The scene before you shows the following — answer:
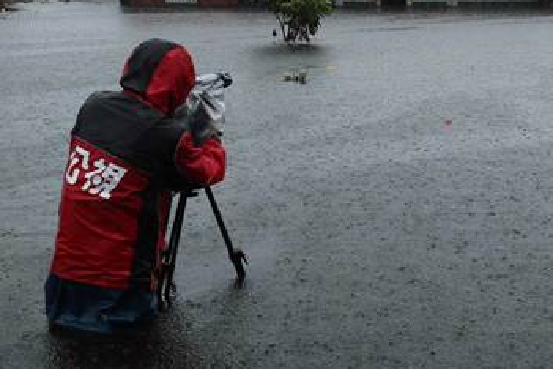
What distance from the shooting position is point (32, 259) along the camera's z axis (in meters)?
5.23

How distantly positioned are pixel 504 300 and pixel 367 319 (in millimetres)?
756

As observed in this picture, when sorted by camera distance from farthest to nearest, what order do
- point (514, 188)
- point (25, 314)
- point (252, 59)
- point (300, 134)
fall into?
point (252, 59)
point (300, 134)
point (514, 188)
point (25, 314)

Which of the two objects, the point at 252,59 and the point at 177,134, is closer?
the point at 177,134

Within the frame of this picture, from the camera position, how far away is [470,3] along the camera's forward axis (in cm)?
3521

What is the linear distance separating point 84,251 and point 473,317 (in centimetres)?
189

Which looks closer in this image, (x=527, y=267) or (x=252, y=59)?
(x=527, y=267)

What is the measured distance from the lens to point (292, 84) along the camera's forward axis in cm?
1220

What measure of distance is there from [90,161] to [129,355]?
89cm

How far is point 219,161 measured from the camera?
407 cm

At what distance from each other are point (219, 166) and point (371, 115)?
5996mm

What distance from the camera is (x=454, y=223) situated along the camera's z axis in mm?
5749

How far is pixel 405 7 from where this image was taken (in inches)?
1355

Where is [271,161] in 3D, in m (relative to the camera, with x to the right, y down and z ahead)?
(-0.04, -0.20, 7.62)

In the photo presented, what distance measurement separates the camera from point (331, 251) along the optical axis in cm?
527

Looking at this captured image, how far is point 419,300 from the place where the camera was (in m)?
4.48

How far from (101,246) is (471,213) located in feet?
9.48

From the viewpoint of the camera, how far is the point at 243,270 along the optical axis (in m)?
4.86

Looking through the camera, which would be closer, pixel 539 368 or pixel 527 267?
pixel 539 368

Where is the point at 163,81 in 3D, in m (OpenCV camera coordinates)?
(-0.51, -0.47, 3.98)

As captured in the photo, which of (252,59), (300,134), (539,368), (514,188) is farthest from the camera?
(252,59)

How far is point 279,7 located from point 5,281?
1322 cm

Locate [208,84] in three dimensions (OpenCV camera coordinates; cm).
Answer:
(-32, -48, 415)
